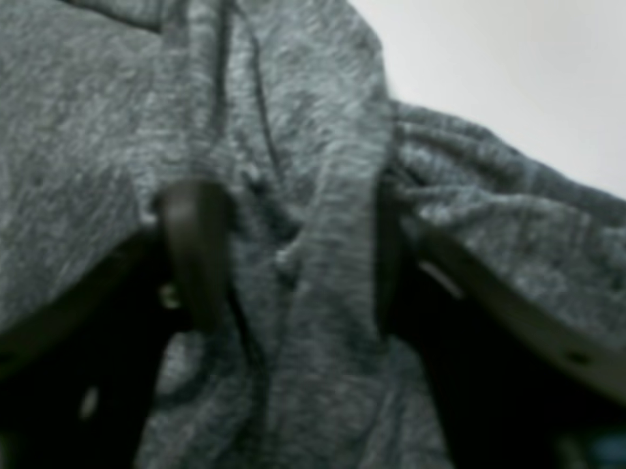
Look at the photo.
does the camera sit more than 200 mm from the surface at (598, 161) Nope
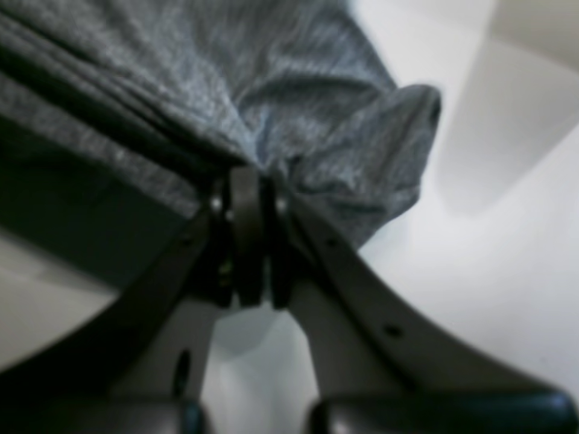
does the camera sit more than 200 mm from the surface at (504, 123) Yep
